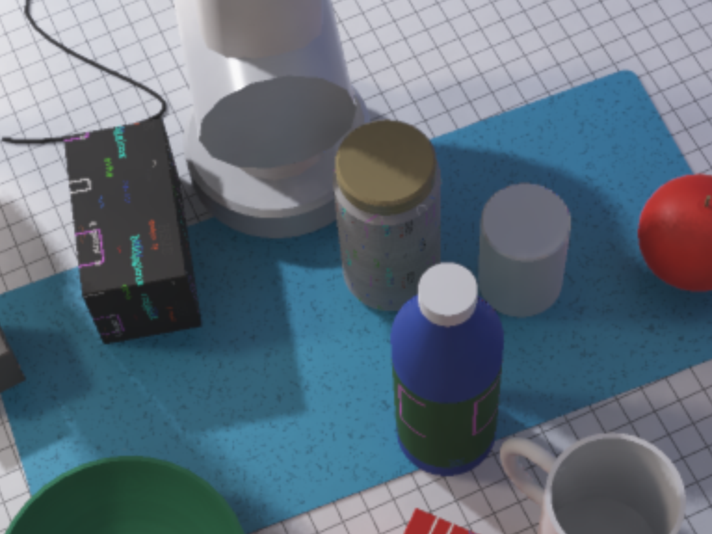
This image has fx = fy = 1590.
Judge whether the bottle at (447, 373) lies more than 20 inches away from the camera. Write 1 for yes and 0 for no.
1

i need the depth for the spot at (540, 242)
(Unit: inches)
Roughly 37.7 inches

For this image, determine the depth of the spot at (709, 196). (Unit: inches)
Roughly 38.1 inches

Quick one: depth of the mug at (603, 516)? (Unit: inches)
Roughly 37.6 inches

How far into the scene is the spot at (610, 471), counting from the camera? (Unit: inches)
Roughly 36.3 inches

